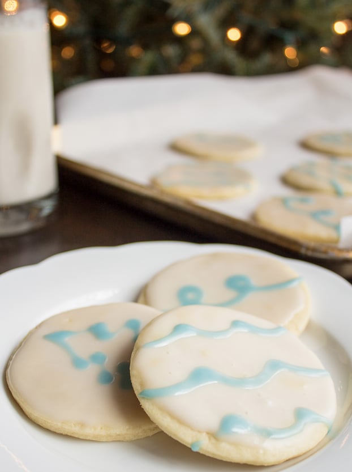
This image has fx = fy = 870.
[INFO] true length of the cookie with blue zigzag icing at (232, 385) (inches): 2.9
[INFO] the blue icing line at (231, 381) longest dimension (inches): 2.6
